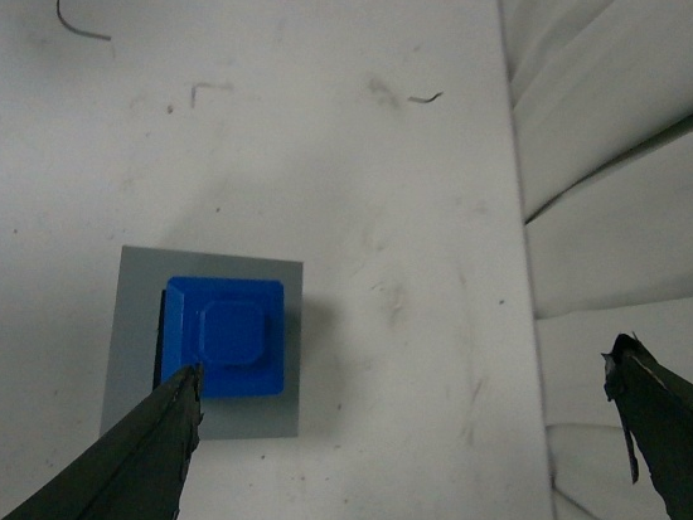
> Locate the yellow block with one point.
Not found.
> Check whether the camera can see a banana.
No.
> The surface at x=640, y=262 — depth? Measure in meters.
0.298 m.
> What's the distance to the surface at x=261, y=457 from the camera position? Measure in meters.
0.315 m.
